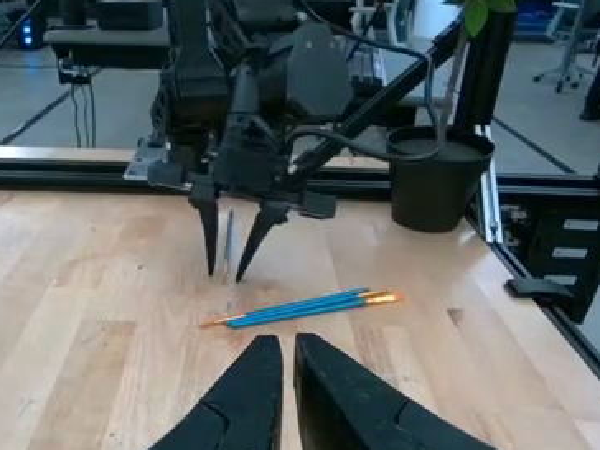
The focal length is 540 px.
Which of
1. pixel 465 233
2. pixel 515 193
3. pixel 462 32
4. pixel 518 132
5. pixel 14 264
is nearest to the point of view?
pixel 14 264

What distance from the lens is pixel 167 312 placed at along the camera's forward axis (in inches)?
18.31

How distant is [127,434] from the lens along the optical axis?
1.109 feet

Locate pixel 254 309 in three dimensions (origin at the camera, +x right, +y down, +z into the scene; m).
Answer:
(-0.042, 0.077, 0.483)

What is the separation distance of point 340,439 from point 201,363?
0.35m

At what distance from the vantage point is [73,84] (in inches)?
44.78

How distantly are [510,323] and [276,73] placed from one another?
302mm

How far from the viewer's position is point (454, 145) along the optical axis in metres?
0.67

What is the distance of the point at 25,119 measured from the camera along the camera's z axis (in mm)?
3503

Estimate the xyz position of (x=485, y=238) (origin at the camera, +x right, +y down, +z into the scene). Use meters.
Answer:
(0.213, 0.017, 0.653)

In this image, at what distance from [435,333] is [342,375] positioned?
414mm

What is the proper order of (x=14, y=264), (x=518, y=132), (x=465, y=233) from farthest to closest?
(x=518, y=132) → (x=465, y=233) → (x=14, y=264)

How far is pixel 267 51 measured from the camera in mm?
462

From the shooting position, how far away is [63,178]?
2.243ft

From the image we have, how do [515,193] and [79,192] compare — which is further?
[515,193]

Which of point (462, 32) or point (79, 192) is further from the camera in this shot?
point (79, 192)

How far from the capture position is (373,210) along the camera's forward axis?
70.5 cm

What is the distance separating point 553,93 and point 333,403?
5.58 m

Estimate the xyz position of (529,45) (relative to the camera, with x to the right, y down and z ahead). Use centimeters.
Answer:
(242.9, -191.2, 617.1)

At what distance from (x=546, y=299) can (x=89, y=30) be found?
36.99 inches

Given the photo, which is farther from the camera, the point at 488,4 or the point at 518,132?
the point at 518,132

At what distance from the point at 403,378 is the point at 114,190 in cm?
45.2

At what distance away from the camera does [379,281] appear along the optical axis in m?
0.55
